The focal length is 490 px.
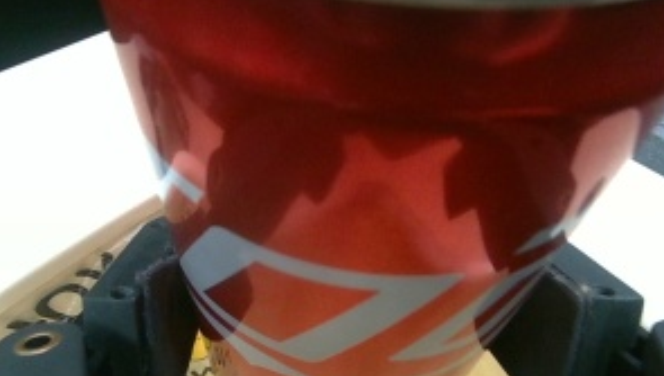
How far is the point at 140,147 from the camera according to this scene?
13.98 inches

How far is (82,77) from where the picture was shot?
1.324ft

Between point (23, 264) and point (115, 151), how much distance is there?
0.246 m

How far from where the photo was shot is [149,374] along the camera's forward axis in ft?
0.230

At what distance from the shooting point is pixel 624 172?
0.384 metres

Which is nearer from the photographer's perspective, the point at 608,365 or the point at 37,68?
the point at 608,365

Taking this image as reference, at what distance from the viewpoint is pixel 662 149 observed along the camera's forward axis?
145.2 centimetres

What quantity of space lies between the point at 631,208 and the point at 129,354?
1.243 feet

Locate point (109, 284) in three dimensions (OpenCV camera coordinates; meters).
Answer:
(-0.033, 0.014, 0.069)

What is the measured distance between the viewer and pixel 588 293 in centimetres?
7.2

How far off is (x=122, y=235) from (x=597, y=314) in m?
0.122

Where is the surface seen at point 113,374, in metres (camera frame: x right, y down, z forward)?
(-0.032, 0.027, 0.067)

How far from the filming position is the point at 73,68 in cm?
41.0

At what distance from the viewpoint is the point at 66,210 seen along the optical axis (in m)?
0.310

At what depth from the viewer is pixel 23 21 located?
0.730 meters

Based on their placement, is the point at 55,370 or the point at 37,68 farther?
the point at 37,68

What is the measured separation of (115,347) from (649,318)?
32.5 cm

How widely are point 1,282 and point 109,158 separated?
24.4cm

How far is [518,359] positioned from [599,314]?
0.064 feet

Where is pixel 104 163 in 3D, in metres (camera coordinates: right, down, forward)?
(-0.164, -0.018, 0.341)
